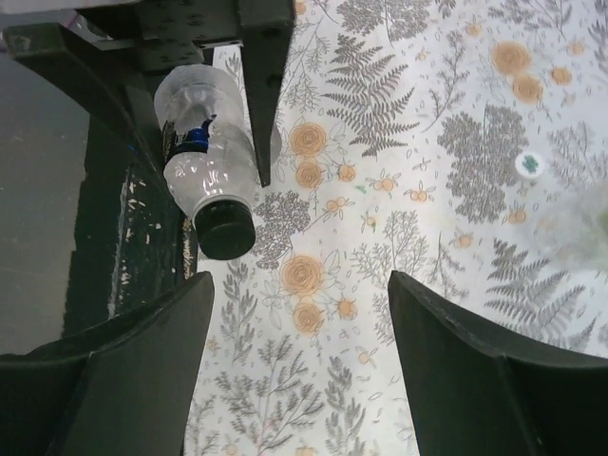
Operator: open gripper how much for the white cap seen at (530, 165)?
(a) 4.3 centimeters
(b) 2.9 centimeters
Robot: (b)
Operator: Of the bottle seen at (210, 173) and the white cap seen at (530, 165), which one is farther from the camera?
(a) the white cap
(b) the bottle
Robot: (a)
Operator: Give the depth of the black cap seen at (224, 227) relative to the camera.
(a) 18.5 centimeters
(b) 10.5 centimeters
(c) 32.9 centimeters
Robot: (a)
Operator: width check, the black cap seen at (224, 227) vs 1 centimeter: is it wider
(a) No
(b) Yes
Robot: (b)
